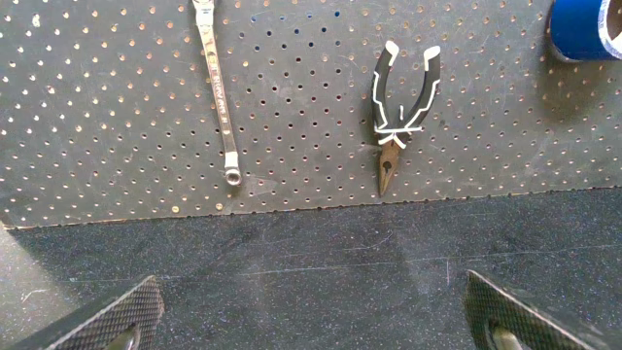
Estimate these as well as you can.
gripper to the wrench seen at (219, 92): go left or go right? -> left
Is the wrench seen at (219, 92) higher or lower than the gripper's aim point in the wrist camera, and by what distance, in millimetres? Use signs: + is down. -> -9
Which side would I find the tape roll seen at (588, 27) on relative to my fingers, left or right? -> right
What about the pliers seen at (388, 165), within 100 mm of the jaw tips? Reply YES or NO. -> NO.
Tell me the along-axis distance from the gripper's tips to the wrench seen at (219, 92). Answer in millimetres. -> 236
